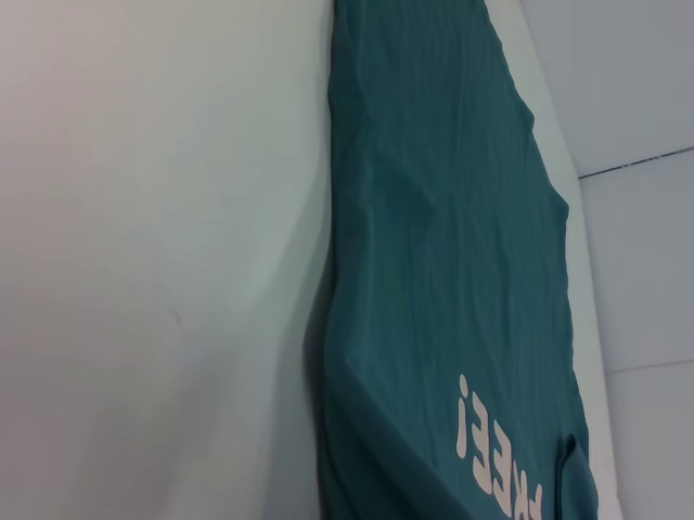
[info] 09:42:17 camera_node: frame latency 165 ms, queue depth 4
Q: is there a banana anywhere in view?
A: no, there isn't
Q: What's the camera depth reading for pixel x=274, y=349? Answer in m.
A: 0.215 metres
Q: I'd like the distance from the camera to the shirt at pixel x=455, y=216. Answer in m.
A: 0.429 metres
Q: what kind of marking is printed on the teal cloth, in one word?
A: letters
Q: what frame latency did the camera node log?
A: the camera node logged a frame latency of 165 ms.
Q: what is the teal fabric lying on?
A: the teal fabric is lying on a white surface.
